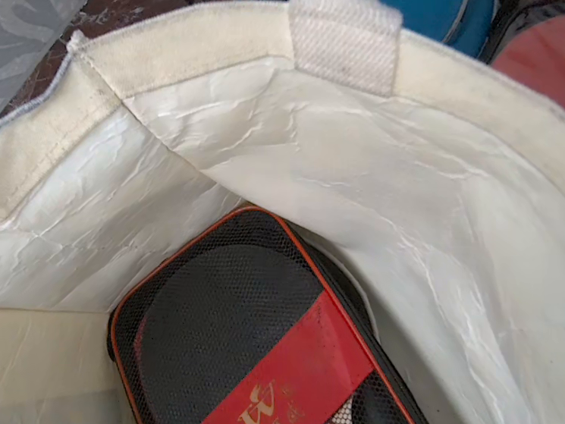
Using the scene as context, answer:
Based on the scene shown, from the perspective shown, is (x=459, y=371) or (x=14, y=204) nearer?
(x=14, y=204)

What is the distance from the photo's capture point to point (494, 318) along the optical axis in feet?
0.787

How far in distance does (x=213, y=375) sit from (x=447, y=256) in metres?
0.176

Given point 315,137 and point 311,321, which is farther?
point 311,321

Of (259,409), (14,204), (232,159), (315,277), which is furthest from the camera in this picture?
(315,277)

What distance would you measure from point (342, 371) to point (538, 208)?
0.611ft

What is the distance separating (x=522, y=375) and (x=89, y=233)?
0.689 feet

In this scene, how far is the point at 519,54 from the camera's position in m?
0.445

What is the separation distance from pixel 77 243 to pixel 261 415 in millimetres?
166

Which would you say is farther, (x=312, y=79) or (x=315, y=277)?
(x=315, y=277)

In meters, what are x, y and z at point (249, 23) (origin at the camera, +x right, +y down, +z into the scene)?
(-0.014, -0.063, 0.191)

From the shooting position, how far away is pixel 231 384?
1.146ft

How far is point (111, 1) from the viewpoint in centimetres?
64.2

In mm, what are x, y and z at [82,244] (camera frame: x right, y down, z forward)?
(-110, 17, 265)

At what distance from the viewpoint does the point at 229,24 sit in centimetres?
19.1

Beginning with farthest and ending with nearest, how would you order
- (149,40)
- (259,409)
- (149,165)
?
(259,409)
(149,165)
(149,40)

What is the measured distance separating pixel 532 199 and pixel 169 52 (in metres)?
0.139

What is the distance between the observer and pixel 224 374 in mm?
353

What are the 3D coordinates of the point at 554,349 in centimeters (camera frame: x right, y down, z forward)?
(9.3, 4.6, 19.2)

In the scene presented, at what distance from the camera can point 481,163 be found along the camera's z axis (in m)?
0.203

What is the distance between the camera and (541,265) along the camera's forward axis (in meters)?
0.191

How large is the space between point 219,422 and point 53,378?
0.117 m

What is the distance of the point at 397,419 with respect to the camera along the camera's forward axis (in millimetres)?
324
